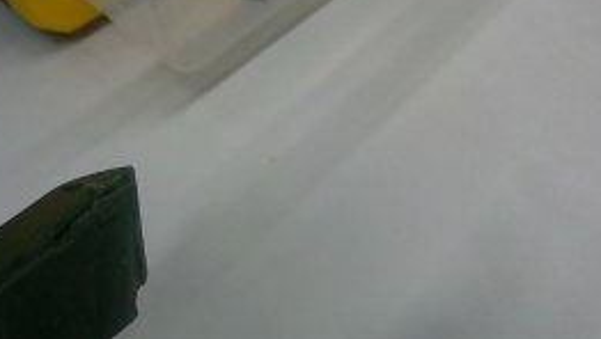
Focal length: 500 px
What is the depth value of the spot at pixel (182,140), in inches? 7.7 in
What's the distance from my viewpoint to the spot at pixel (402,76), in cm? 20.7 cm
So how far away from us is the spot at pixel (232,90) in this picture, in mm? 209 mm
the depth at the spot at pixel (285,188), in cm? 18.2 cm
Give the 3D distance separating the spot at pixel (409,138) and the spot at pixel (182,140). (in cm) 8.8 cm
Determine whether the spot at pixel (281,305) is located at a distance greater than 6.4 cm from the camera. yes
